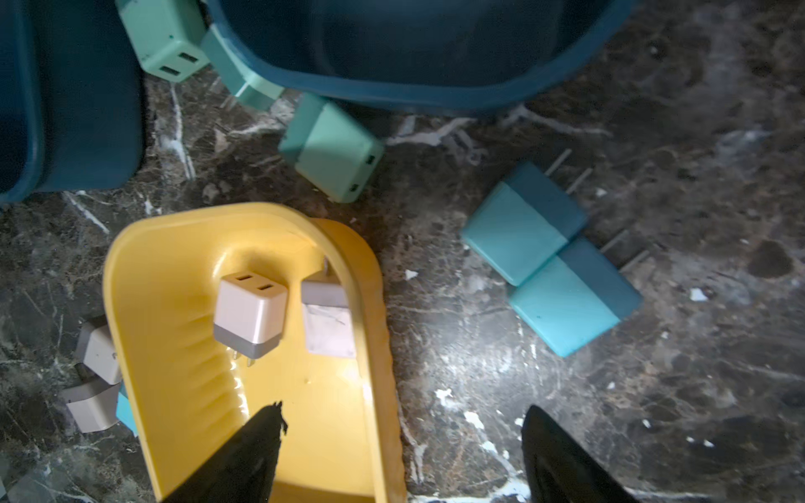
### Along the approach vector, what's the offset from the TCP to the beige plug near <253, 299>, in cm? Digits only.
8.9

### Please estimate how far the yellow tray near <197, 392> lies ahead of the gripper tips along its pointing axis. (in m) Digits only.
0.077

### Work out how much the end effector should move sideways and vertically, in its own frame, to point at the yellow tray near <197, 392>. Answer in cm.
14.6 left; 8.4 down

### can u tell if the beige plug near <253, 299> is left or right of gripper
left

